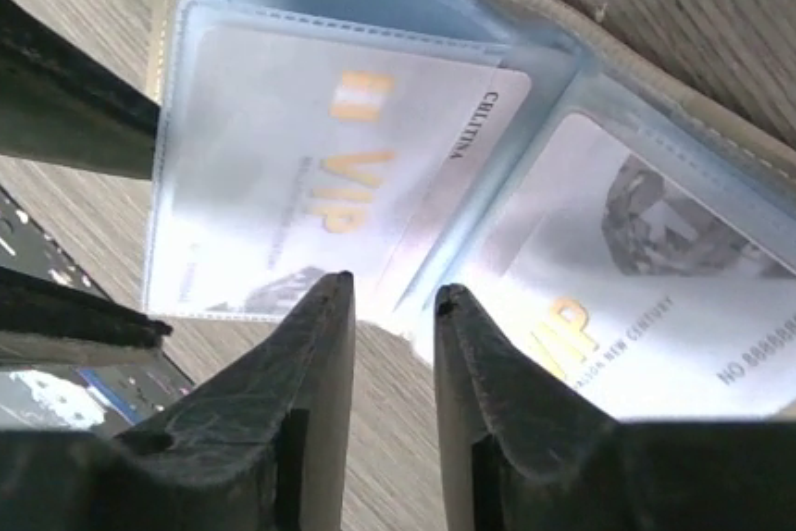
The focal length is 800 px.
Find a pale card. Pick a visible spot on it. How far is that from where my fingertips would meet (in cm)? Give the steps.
Where the fingertips would meet: at (390, 296), depth ≈ 14.9 cm
Pale card: at (648, 304), depth ≈ 14.1 cm
Forward = object depth - fingertip depth = 14.1 - 14.9 = -0.8 cm
Right of the fingertips ≈ 4.6 cm
Down from the fingertips ≈ 0.1 cm
Distance = sqrt(forward^2 + right^2 + down^2) = sqrt((-0.8)^2 + 4.6^2 + 0.1^2) = 4.7 cm
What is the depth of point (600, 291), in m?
0.146
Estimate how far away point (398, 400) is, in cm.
22.9
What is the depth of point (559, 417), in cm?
8.2
